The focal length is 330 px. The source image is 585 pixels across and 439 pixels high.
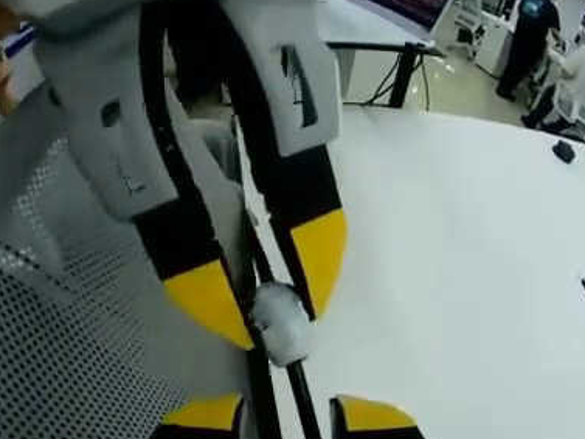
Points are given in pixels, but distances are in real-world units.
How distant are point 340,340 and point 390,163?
0.924 feet

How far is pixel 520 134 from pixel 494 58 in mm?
3668

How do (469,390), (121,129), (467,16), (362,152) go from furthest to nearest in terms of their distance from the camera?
(467,16), (362,152), (469,390), (121,129)

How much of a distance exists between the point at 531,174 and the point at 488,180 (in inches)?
6.10

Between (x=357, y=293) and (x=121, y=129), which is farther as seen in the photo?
(x=357, y=293)

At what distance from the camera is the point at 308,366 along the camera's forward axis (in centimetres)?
25.7

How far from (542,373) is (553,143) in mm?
688

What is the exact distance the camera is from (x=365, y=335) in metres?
0.282

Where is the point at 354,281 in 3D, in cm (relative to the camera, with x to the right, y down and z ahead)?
(6.2, 6.1, 32.0)

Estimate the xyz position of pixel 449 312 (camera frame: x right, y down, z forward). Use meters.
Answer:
(0.164, 0.094, 0.304)

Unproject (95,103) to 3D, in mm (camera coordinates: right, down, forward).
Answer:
(-52, -32, 72)

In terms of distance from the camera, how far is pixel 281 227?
0.105 meters

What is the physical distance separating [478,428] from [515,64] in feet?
12.651

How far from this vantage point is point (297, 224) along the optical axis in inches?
4.07

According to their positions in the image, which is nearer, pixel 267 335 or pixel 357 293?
pixel 267 335

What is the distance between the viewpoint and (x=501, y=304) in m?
0.316

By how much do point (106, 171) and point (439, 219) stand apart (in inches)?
15.62

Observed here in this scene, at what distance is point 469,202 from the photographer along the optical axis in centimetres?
42.6

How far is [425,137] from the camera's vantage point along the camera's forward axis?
0.528 metres

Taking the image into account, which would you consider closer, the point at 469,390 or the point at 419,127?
the point at 469,390

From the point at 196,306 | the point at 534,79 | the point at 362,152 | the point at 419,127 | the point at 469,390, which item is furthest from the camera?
the point at 534,79

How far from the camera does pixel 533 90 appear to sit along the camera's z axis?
276.6 cm

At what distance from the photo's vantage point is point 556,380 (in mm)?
250
